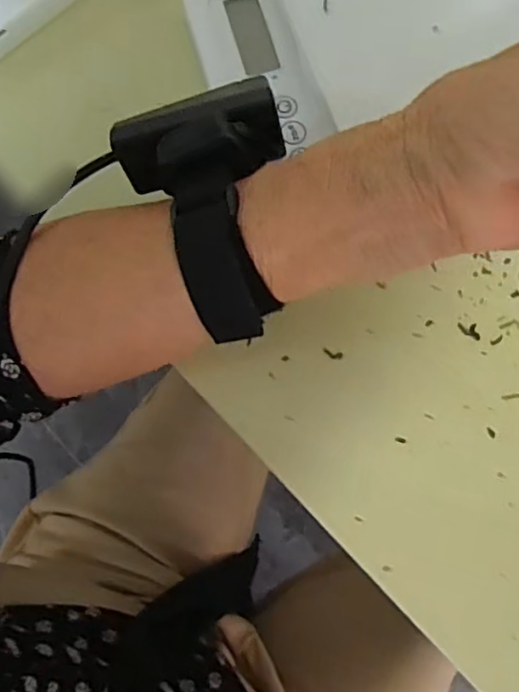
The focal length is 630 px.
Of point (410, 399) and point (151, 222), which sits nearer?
point (151, 222)

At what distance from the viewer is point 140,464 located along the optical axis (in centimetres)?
53.3

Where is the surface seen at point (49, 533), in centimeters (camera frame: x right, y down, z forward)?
(-16.9, 14.9, 52.7)

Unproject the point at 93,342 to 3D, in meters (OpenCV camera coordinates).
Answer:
(-0.069, -0.002, 0.266)

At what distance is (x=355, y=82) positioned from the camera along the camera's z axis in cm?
28.8

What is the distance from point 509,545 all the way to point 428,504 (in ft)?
0.126

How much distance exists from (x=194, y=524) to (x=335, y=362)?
0.283 m

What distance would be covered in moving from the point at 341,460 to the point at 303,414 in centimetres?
2.7

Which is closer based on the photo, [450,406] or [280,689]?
[450,406]

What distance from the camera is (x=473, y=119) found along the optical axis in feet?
0.629

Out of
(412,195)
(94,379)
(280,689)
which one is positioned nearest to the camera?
(412,195)

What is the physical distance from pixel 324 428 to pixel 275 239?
0.102m

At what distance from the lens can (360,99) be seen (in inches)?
11.27

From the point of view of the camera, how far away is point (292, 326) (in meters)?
0.300

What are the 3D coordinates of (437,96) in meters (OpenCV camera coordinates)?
(0.059, -0.083, 0.201)

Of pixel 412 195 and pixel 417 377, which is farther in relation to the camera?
pixel 417 377

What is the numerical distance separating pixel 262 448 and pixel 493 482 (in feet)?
0.342

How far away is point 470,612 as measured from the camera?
0.278 meters

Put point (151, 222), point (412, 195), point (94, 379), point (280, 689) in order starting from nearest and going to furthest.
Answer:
point (412, 195), point (151, 222), point (94, 379), point (280, 689)

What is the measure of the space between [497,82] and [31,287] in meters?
0.189

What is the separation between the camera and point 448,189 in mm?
208

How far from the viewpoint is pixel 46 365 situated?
26.5cm

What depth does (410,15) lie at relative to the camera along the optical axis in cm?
29.5
